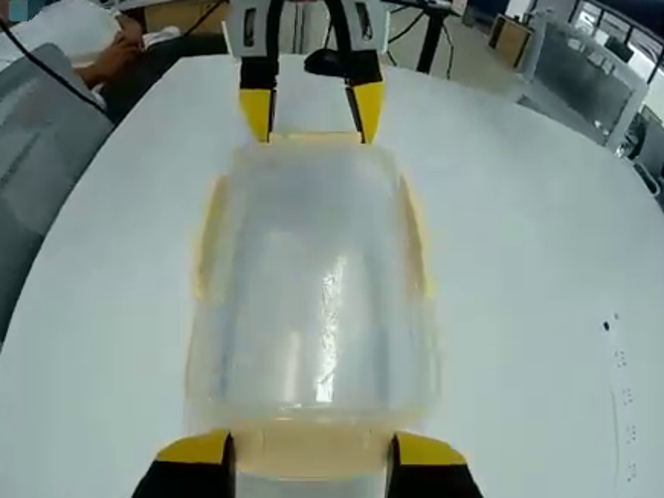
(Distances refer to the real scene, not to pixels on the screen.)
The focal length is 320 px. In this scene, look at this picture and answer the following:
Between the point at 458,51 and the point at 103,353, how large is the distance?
4.08 metres

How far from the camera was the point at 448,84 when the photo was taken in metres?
0.52

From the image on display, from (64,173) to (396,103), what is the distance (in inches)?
17.46

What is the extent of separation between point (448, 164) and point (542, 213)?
5.29 inches

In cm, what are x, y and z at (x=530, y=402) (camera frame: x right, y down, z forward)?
(15.7, 11.3, 19.4)

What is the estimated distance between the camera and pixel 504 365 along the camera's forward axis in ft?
0.69

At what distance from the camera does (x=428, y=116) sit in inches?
16.39

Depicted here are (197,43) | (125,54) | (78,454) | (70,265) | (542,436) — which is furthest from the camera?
(197,43)

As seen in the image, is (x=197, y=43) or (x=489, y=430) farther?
(x=197, y=43)

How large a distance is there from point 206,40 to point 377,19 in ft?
2.76

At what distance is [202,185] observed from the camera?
278mm

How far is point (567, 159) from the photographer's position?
1.483ft

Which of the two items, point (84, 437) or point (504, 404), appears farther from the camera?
point (504, 404)

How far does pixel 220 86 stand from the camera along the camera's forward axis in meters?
0.41

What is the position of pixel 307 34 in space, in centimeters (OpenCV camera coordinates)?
(-11.2, -124.6, 155.6)

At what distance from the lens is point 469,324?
0.23 meters

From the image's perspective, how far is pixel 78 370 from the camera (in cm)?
16.2
